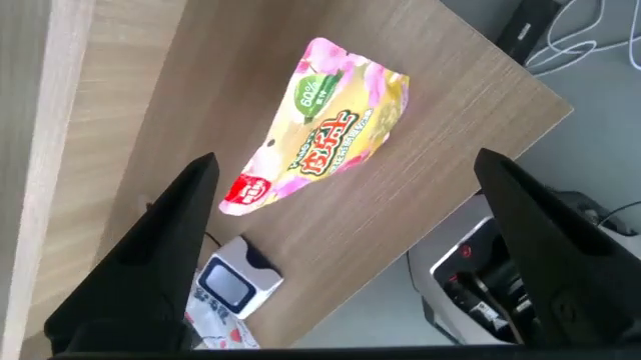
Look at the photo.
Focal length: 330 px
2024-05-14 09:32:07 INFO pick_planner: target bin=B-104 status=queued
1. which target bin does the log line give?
The target bin is B-104.
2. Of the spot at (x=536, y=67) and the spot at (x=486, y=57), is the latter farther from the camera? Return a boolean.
False
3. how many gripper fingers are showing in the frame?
Two.
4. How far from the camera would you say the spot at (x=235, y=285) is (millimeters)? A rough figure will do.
Close to 520 mm.
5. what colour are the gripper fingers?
They're black.
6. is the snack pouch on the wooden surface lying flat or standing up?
It's lying flat on the surface.
